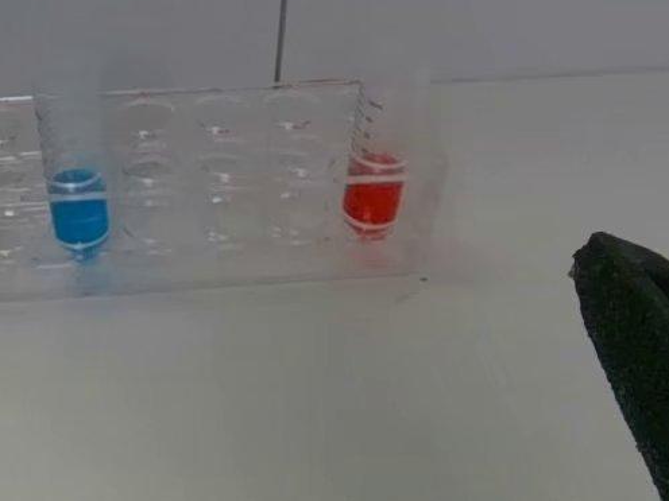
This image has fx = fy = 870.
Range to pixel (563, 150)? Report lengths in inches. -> 23.2in
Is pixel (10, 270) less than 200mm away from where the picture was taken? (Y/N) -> N
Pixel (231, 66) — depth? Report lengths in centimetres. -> 56.2cm
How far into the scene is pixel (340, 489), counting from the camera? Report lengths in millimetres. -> 386mm
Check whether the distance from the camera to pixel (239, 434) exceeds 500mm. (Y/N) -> N
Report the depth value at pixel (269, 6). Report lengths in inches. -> 21.3in
